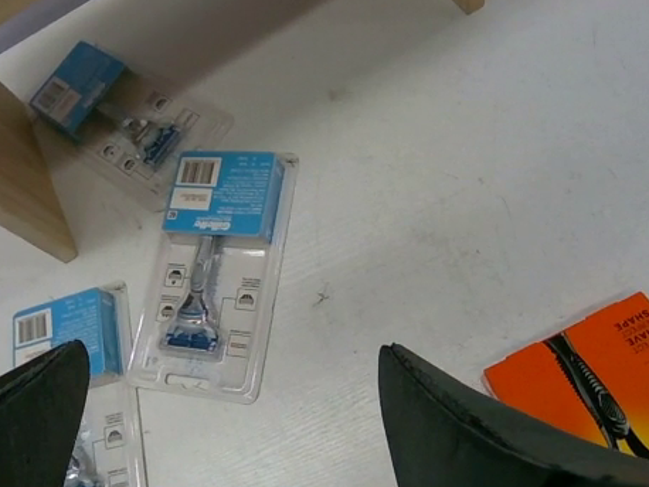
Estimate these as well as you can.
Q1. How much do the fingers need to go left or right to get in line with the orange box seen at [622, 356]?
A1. 20.9 centimeters right.

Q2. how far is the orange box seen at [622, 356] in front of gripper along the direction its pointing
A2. 8.6 centimeters.

